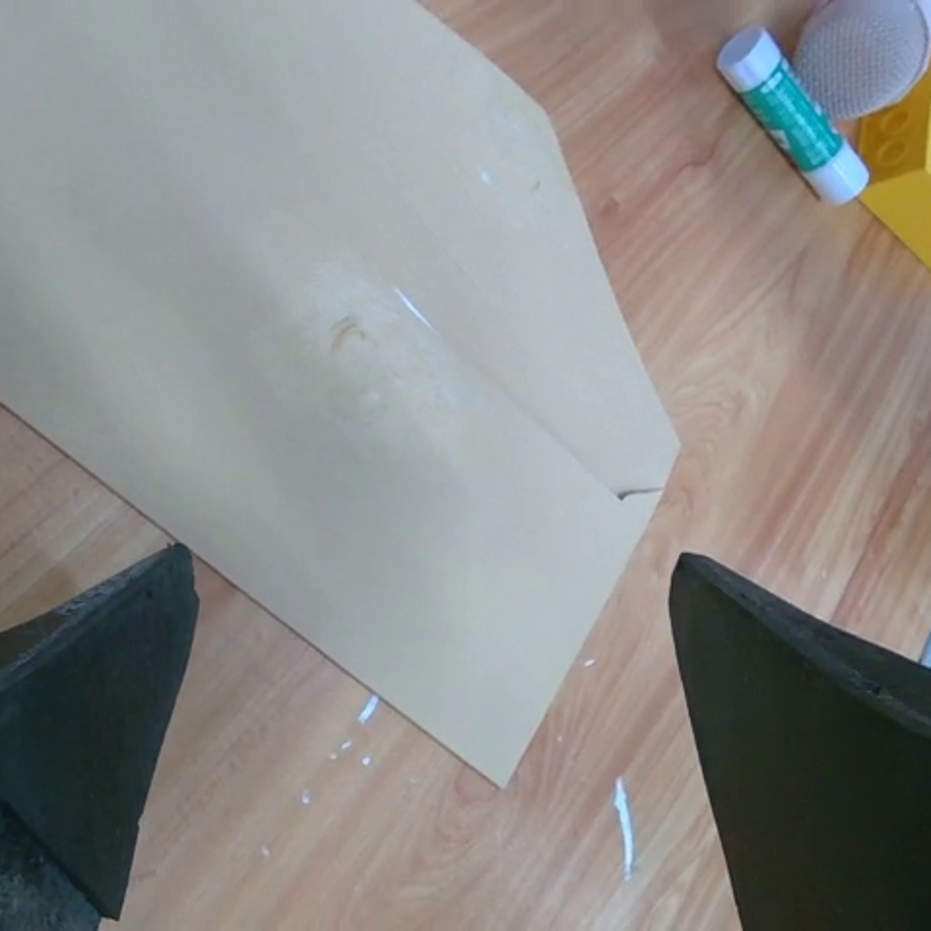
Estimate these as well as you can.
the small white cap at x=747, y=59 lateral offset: Right by 11.4 cm
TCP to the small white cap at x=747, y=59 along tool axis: 23.1 cm
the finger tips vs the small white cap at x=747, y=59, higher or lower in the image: Lower
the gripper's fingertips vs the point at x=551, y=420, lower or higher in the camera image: Lower
